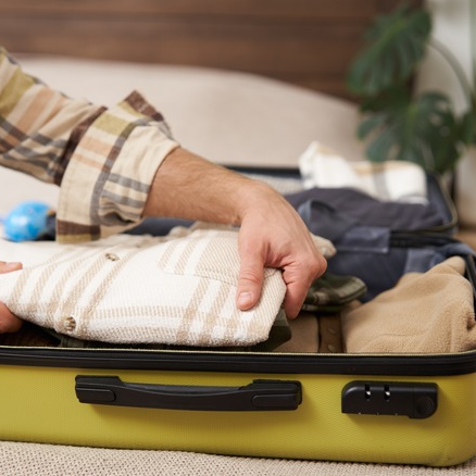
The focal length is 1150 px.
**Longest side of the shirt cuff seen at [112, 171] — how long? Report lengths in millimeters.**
177 mm

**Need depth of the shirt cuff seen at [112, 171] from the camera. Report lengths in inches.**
51 in

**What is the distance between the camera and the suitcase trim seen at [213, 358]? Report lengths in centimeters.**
105 cm

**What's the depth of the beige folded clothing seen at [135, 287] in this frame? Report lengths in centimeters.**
109 cm

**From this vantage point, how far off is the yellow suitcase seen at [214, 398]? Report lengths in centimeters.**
105 cm

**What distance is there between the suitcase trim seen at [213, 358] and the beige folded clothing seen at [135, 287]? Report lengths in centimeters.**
10 cm

